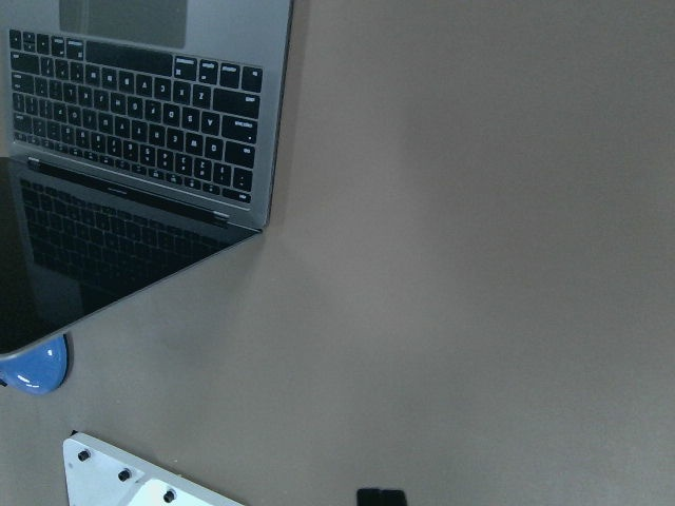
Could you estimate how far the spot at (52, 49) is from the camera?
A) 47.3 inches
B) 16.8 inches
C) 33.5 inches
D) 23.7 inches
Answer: B)
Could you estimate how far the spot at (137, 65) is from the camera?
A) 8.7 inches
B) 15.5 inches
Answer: B)
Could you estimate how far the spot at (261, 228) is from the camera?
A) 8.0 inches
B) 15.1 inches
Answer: B)
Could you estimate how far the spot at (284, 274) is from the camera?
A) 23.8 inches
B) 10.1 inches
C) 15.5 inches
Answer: C)
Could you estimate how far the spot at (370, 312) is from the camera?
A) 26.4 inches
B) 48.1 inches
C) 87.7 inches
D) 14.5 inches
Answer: D)
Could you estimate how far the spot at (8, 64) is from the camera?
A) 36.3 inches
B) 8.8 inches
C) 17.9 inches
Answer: C)
